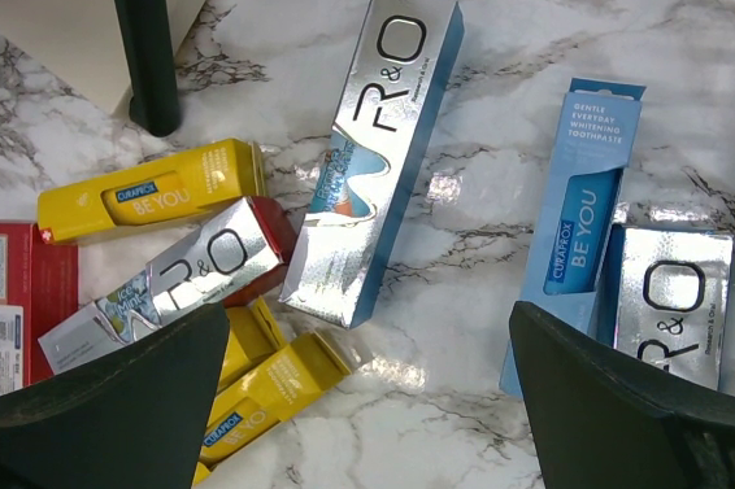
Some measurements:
axial distance tip to the red box at [29, 276] (mm) = 127
required lateral move for the blue toothpaste box at [600, 112] = right
sideways offset of the red box at [29, 276] from fingertips (mm) = left by 237
TCP to the blue toothpaste box at [600, 112] along tool axis (mm) = 131
